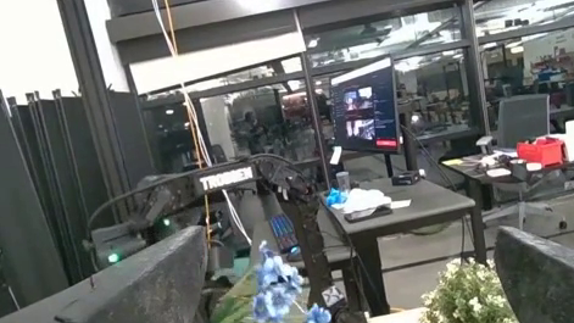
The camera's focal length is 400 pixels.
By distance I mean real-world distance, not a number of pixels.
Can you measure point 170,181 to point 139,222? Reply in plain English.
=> Roughly 73 mm.
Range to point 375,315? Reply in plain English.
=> Close to 1282 mm.
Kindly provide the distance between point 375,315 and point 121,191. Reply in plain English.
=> My estimate is 923 mm.
